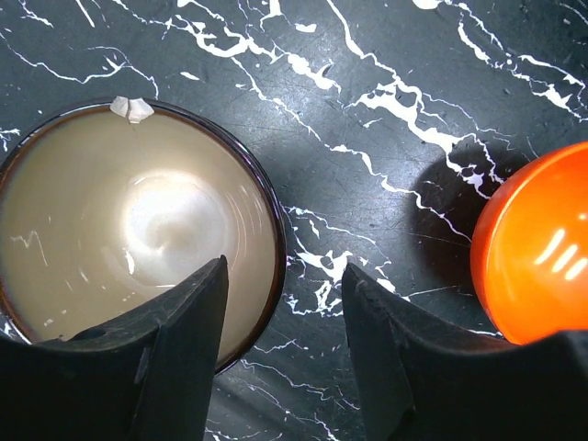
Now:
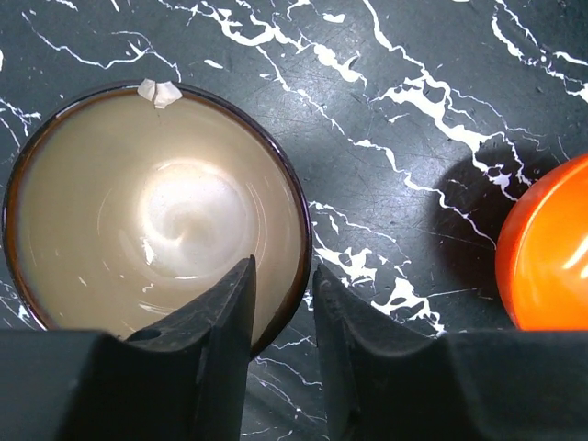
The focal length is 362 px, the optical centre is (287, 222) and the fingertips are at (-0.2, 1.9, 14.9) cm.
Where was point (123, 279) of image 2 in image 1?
[105, 290]
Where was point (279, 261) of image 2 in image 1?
[257, 268]
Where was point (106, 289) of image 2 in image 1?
[89, 301]
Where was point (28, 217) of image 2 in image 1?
[8, 234]
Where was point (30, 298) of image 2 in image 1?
[13, 312]
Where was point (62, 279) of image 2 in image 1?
[45, 293]
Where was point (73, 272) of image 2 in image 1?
[54, 286]
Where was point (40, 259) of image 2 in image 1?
[22, 275]
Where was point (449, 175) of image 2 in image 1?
[424, 177]
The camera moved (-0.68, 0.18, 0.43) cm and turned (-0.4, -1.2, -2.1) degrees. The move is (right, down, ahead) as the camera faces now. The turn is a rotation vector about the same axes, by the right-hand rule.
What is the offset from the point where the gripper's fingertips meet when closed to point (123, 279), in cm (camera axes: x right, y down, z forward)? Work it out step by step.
Match in image 1: (105, 290)
Lens distortion: small
Corrected for the turn = (105, 290) rotated by (0.4, 1.2, 2.1) degrees = (112, 280)
Parallax in x = 112 − 123 = -11 px
Pixels from centre = 112 − 287 = -175 px
Depth = (focal length × move right − pixels from centre × move ahead) / parallax = (362 × (-0.68) − (-175) × 0.43) / (-11) = (-246.16 − (-75.25)) / (-11) = -170.91 / (-11) = 15.5 cm
Right of the camera = (x − centre x) × depth / focal length = (123 − 287) × 15.5 / 362 = -7.0 cm
Down from the camera = (y − centre y) × depth / focal length = (279 − 222) × 15.5 / 362 = 2.4 cm
From the fingertips = (right, down, depth) − fingertips = (-7.0, 2.4, 15.5) − (-0.2, 1.9, 14.9) = (-6.8, 0.5, 0.6) cm
Is that point where the fingertips would close? no
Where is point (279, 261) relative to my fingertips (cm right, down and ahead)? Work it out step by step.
Match in image 1: (257, 268)
Lens distortion: small
Corrected for the turn = (257, 268) rotated by (0.4, 1.2, 2.1) degrees = (263, 264)
Parallax in x = 263 − 279 = -16 px
Pixels from centre = 263 − 287 = -24 px
Depth = (focal length × move right − pixels from centre × move ahead) / parallax = (362 × (-0.68) − (-24) × 0.43) / (-16) = (-246.16 − (-10.32)) / (-16) = -235.84 / (-16) = 14.7 cm
Right of the camera = (x − centre x) × depth / focal length = (279 − 287) × 14.7 / 362 = -0.3 cm
Down from the camera = (y − centre y) × depth / focal length = (261 − 222) × 14.7 / 362 = 1.6 cm
From the fingertips = (right, down, depth) − fingertips = (-0.3, 1.6, 14.7) − (-0.2, 1.9, 14.9) = (-0.1, -0.3, -0.2) cm
Is that point where the fingertips would close? yes
